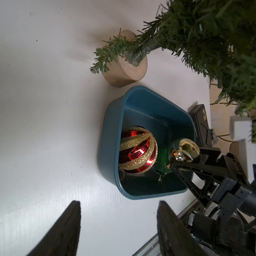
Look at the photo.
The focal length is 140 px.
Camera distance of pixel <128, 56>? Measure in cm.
22.3 cm from the camera.
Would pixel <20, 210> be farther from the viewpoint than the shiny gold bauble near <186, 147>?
no
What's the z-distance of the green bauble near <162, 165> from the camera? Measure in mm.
It's roughly 321 mm from the lens.
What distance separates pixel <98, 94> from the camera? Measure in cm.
Close to 24.5 cm.
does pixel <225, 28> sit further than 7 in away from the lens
no
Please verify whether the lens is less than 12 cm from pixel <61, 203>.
no
